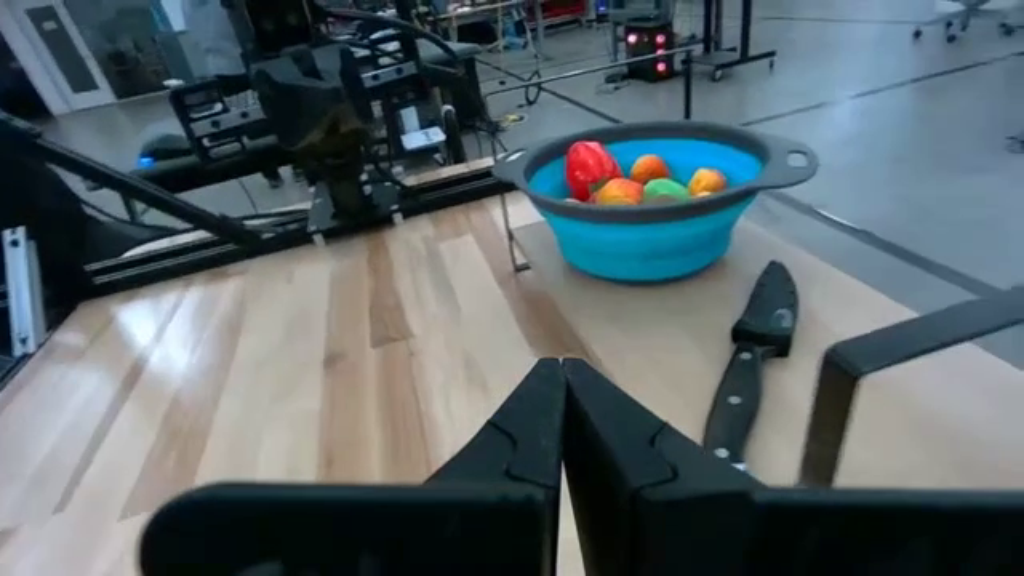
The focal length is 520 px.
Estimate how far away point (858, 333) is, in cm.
32.2
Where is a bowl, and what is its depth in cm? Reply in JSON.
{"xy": [656, 242], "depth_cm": 35.5}
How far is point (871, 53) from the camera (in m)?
4.27
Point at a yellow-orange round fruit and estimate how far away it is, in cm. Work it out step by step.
Location: (620, 192)
Edge pixels: (597, 191), (642, 191)
Apparent span = 642 - 597 = 45 px
Real span ~ 3.3 cm
Depth = focal length * real span / apparent span = 520 * 3.3 / 45 = 38.1 cm
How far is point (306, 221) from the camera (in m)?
0.71
